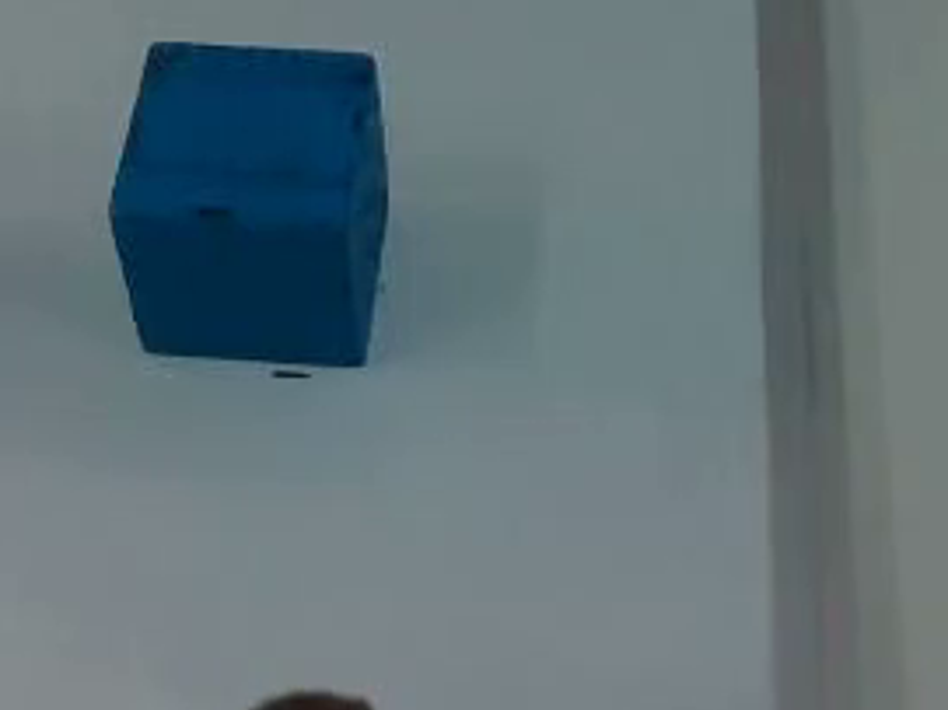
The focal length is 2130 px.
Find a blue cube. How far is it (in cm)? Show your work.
Location: (250, 183)
Edge pixels: (239, 359), (261, 49)
Size in the image = √((261 − 239)² + (359 − 49)²) = 311 px
Physical size ≈ 6.7 cm
Depth = focal length × physical size / size in the image = 2130 × 6.7 / 311 = 45.9 cm
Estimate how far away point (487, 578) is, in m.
0.428
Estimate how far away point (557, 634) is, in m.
0.419
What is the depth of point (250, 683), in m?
0.415
